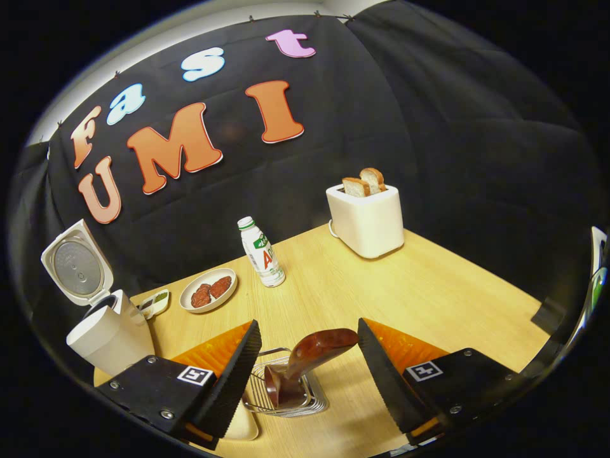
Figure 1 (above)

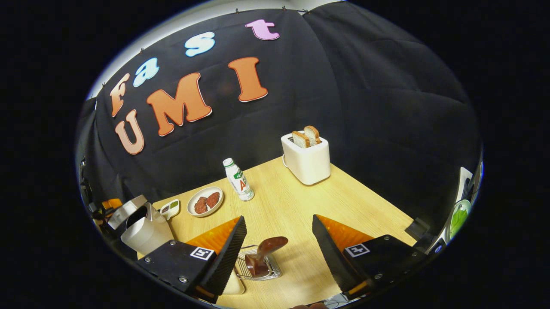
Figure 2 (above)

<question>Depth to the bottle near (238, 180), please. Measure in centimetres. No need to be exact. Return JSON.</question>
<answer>{"answer_cm": 48}</answer>
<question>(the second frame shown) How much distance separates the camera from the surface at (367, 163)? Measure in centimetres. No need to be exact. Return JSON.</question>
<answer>{"answer_cm": 76}</answer>
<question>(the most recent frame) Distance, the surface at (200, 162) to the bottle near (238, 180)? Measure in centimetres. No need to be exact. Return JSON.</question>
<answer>{"answer_cm": 43}</answer>
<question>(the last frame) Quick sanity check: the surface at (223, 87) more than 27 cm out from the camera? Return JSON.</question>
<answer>{"answer": true}</answer>
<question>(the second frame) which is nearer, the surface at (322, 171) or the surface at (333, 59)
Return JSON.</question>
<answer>{"answer": "surface at (322, 171)"}</answer>
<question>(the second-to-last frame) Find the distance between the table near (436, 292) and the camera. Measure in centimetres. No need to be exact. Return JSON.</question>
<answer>{"answer_cm": 29}</answer>
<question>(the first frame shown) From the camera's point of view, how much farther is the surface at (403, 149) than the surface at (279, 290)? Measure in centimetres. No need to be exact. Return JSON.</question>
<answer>{"answer_cm": 34}</answer>
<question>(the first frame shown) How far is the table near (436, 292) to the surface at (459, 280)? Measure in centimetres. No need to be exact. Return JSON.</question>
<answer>{"answer_cm": 6}</answer>
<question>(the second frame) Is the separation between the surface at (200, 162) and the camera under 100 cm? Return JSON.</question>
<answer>{"answer": true}</answer>
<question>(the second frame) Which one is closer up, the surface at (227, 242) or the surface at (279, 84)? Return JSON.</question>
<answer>{"answer": "surface at (227, 242)"}</answer>
